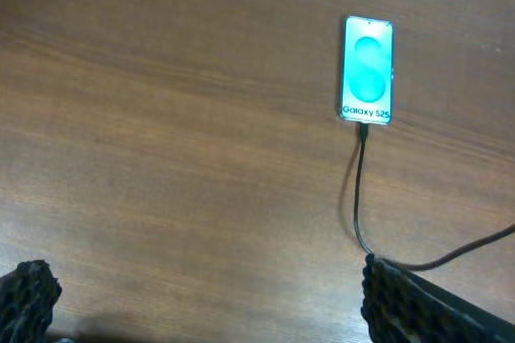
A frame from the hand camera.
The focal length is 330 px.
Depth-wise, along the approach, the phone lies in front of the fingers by 0.384 meters.
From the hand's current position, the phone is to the right.
